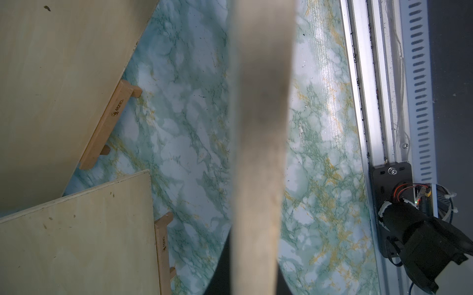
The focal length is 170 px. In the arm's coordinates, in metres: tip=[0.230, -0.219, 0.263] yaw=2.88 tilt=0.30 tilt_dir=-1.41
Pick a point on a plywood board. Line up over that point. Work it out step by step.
Plywood board: pixel (77, 245)
Going straight down, the gripper lands at: (259, 140)
Error right in the picture: about -0.231 m
Error up in the picture: about -0.101 m
Picture right, in the arm's axes = (cos(yaw), sin(yaw)) = (cos(2.88), sin(2.88)) = (-0.966, 0.259)
Picture up, in the arm's axes = (-sin(yaw), cos(yaw)) = (-0.259, -0.966)
Move = error right * picture right + error up * picture up = -0.231 * (-0.966, 0.259) + (-0.101) * (-0.259, -0.966) = (0.249, 0.038) m
Goal = tip + move = (0.230, -0.219) + (0.249, 0.038) = (0.479, -0.181) m
Distance to move = sqrt(0.249^2 + 0.038^2) = 0.252 m
Lined up already (within 0.02 m)? 0.252 >= 0.02, so no
